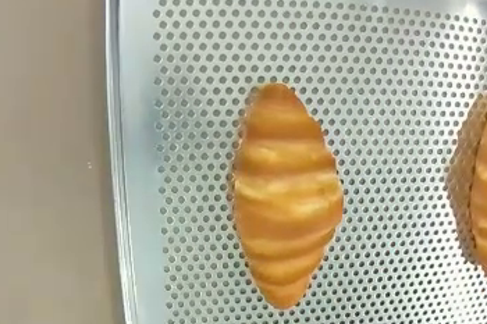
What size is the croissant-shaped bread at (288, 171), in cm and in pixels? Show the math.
Actual size ≈ 14.3 cm
Edges: (288, 86), (288, 308)
Size in pixels = 308 - 86 = 222 px
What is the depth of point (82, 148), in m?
0.304
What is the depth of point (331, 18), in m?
0.305
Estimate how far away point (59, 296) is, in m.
0.332
